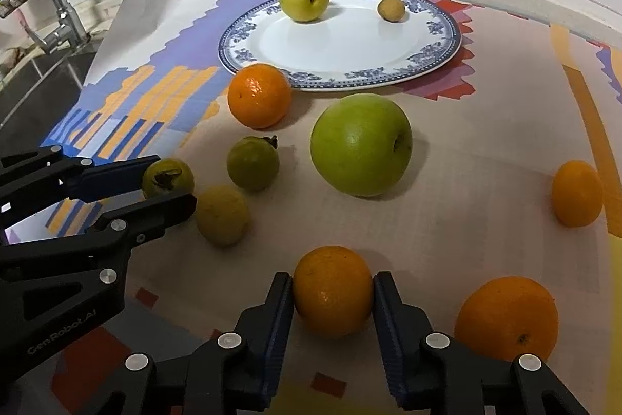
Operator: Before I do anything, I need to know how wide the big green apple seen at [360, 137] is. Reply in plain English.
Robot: Approximately 5 cm.
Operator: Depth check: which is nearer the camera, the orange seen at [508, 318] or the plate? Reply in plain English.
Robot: The orange is nearer the lens.
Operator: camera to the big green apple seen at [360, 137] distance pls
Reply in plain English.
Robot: Roughly 13 cm.
